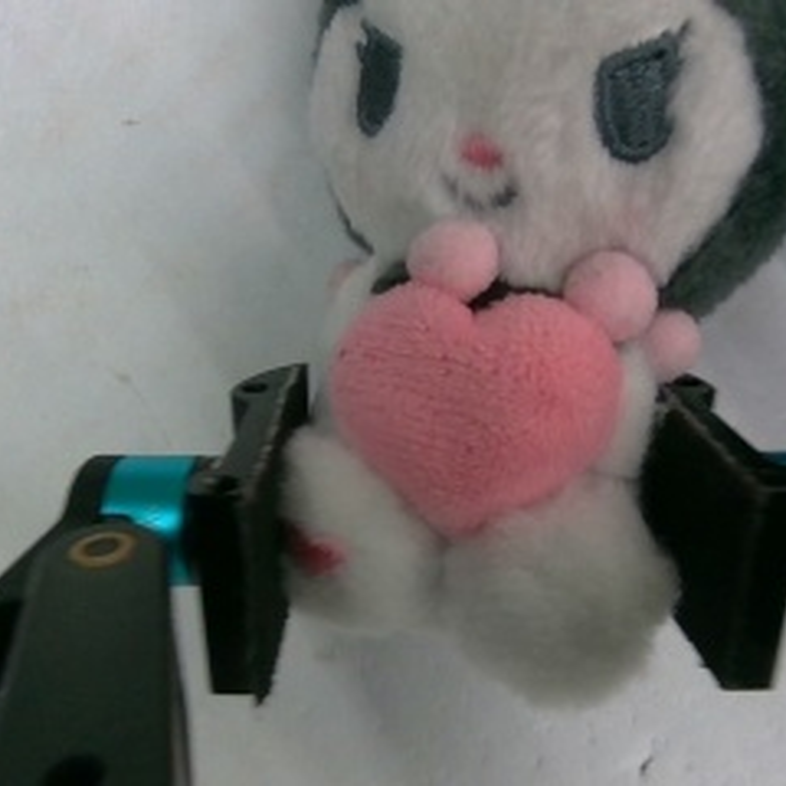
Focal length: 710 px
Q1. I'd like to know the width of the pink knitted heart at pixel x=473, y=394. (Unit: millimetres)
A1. 26 millimetres

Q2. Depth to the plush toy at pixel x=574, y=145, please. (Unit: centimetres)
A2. 7.2 centimetres

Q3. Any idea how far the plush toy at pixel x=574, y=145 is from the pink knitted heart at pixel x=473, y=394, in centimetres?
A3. 2.8 centimetres

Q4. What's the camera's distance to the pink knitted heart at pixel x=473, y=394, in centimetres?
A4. 6.7 centimetres

